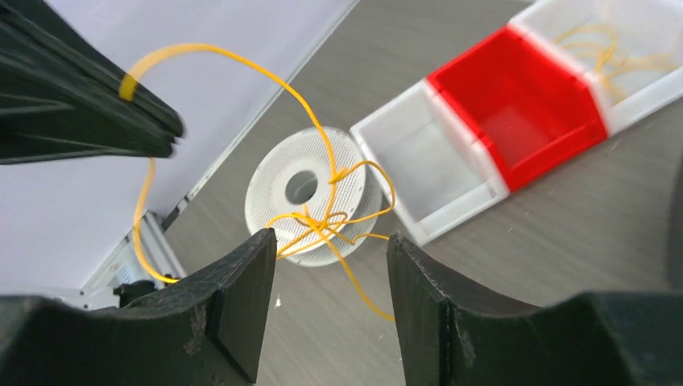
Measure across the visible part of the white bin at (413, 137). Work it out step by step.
Actual size ≈ 18.4 cm
Edge pixels: (393, 99), (463, 220)
Apparent size = √((463 − 393)² + (220 − 99)²) = 140 px
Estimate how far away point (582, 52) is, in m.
0.45
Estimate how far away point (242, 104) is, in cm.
76.6
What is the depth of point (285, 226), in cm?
48.4
